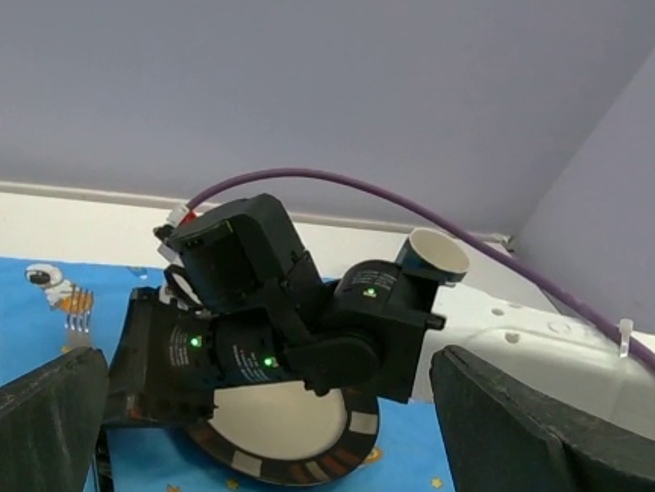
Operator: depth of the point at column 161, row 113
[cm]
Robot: 71.6 centimetres.
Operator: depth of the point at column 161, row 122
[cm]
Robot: 72.3 centimetres.
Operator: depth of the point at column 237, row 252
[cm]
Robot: 35.2 centimetres.
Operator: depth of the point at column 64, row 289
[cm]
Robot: 58.6 centimetres.
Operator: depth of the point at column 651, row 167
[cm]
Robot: 91.9 centimetres.
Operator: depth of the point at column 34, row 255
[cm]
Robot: 60.9 centimetres.
